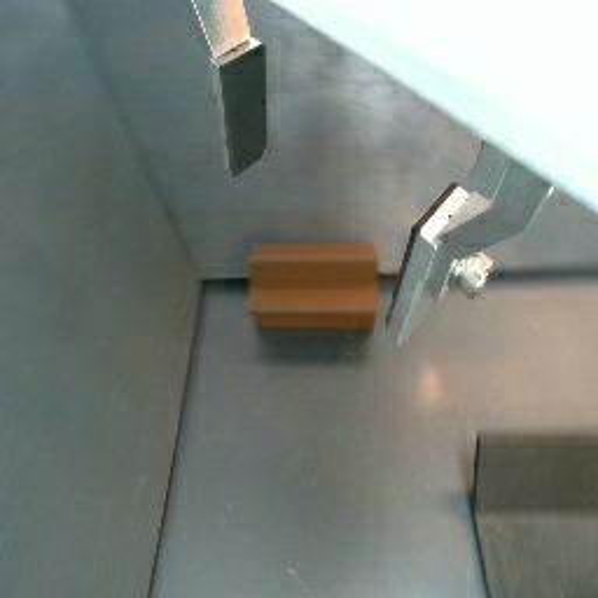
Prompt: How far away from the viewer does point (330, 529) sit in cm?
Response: 23.9 cm

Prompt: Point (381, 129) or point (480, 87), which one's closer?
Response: Point (480, 87)

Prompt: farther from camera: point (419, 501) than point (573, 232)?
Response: Nope

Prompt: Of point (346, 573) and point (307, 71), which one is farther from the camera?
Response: Point (307, 71)

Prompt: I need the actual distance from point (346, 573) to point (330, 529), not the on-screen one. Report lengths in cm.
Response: 2.2 cm

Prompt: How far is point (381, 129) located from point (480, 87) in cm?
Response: 25.7 cm

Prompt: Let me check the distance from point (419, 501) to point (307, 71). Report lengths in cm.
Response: 26.2 cm

